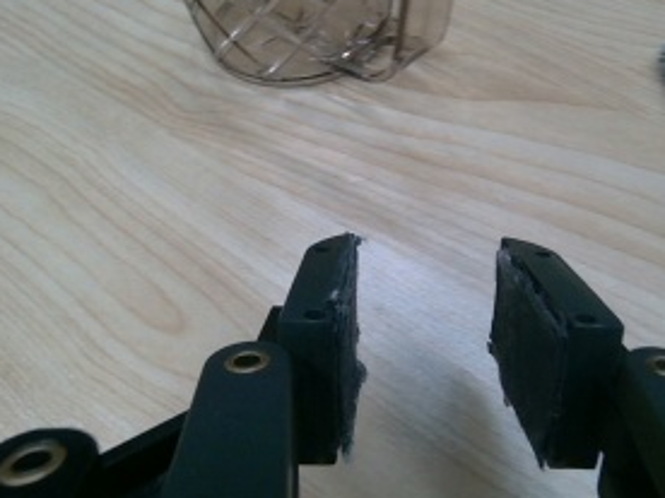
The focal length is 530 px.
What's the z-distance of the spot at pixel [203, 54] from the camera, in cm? 19.7 cm from the camera.
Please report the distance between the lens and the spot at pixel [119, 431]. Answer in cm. Close to 12.2 cm.
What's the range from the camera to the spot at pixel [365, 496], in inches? It's roughly 4.3 in from the lens.
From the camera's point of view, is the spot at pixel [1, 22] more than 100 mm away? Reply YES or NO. YES.
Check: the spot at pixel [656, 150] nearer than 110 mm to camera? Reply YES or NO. NO.
